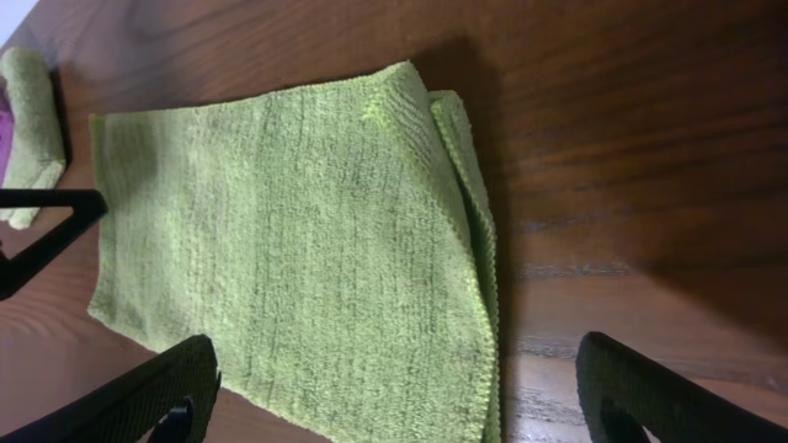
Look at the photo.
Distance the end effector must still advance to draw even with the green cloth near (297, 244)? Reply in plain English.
Approximately 10.1 centimeters.

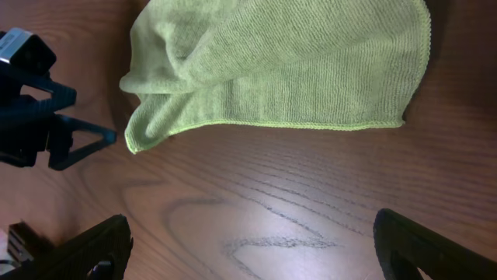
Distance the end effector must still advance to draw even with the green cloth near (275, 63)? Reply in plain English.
Approximately 13.6 centimeters.

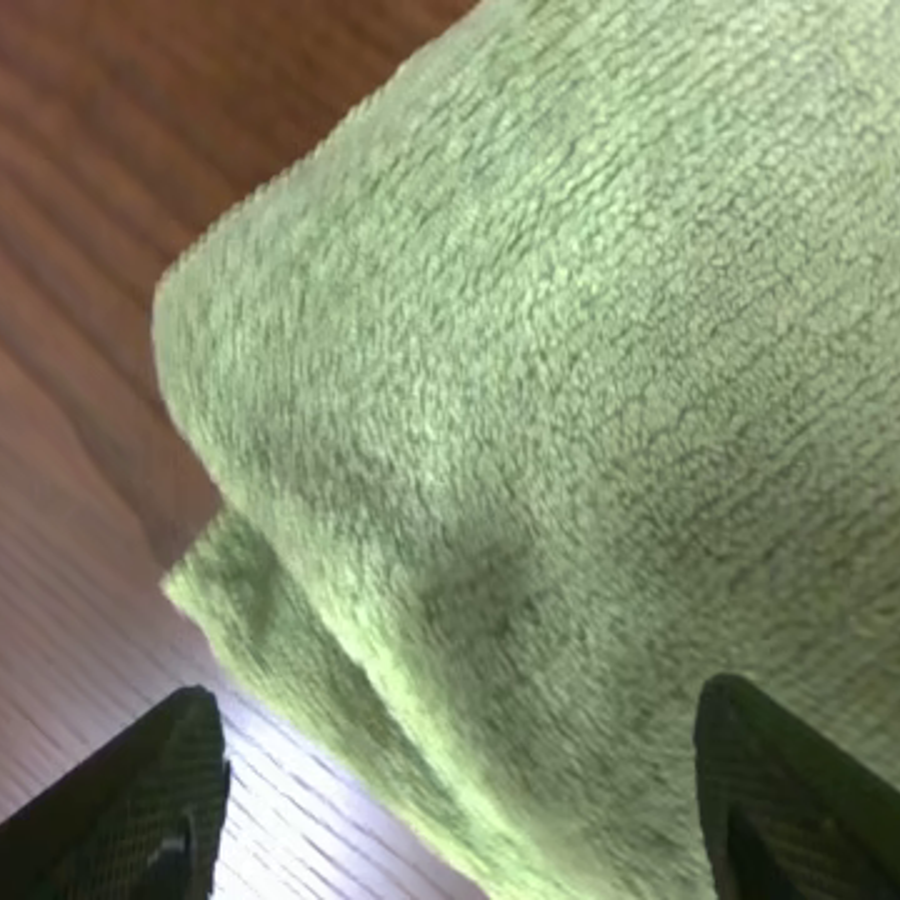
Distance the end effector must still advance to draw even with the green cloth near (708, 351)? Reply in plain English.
Approximately 4.9 centimeters.

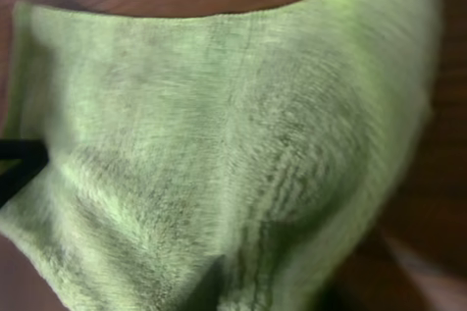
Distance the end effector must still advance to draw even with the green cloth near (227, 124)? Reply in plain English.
Approximately 6.4 centimeters.

